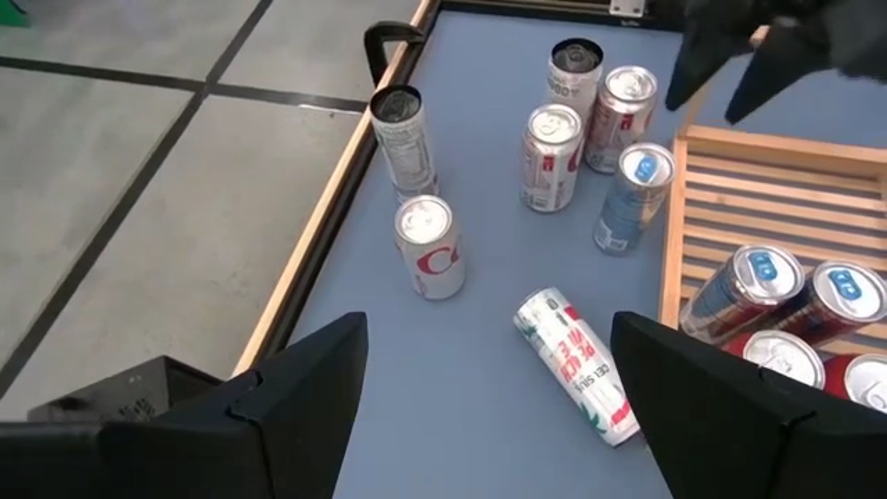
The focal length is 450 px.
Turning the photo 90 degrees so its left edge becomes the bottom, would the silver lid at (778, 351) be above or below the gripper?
above

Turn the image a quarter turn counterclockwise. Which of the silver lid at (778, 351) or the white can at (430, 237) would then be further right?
the silver lid

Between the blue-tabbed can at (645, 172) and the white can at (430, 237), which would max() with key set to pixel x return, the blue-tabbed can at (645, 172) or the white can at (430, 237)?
the blue-tabbed can

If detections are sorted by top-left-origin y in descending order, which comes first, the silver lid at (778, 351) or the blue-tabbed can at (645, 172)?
the silver lid

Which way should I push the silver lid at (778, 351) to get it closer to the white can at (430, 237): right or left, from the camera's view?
left

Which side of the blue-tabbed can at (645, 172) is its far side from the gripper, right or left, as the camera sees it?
right

